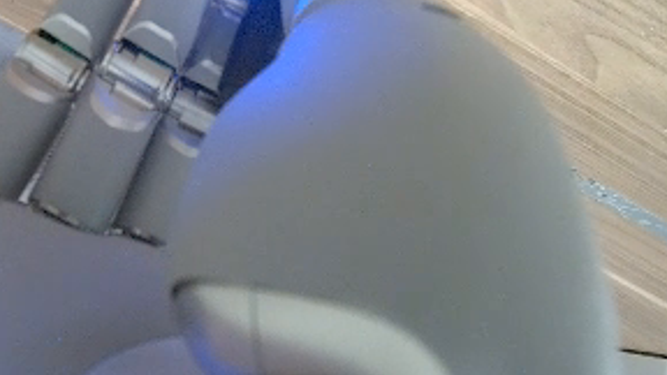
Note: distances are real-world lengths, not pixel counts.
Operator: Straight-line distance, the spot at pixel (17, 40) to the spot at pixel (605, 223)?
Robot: Roughly 21.6 inches
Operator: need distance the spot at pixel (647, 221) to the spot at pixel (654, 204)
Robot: Roughly 1.2 inches
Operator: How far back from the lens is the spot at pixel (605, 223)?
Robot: Roughly 19.2 inches
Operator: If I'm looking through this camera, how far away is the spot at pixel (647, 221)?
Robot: Roughly 18.3 inches
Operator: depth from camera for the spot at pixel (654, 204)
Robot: Roughly 17.3 inches
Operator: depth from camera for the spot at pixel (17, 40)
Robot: Roughly 18.1 inches
